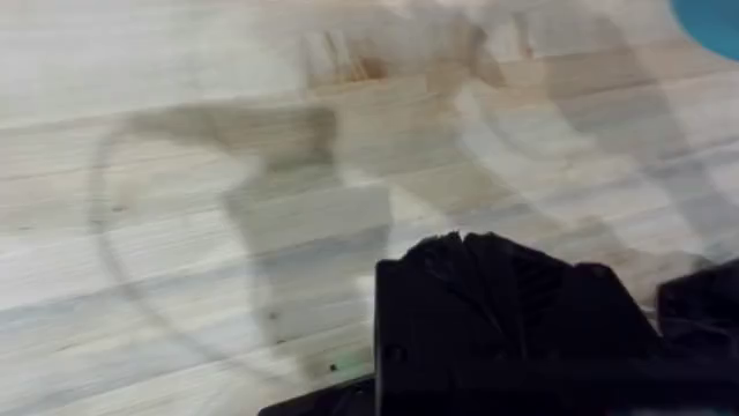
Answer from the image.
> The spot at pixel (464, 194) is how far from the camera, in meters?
Roughly 0.436 m from the viewpoint.
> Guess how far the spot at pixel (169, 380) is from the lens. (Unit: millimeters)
Roughly 379 mm from the viewpoint.
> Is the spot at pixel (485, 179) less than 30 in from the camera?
yes
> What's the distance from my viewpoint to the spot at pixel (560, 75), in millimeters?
The depth is 450 mm.
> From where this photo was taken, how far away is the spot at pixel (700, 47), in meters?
Roughly 0.499 m from the viewpoint.
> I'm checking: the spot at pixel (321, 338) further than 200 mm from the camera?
yes
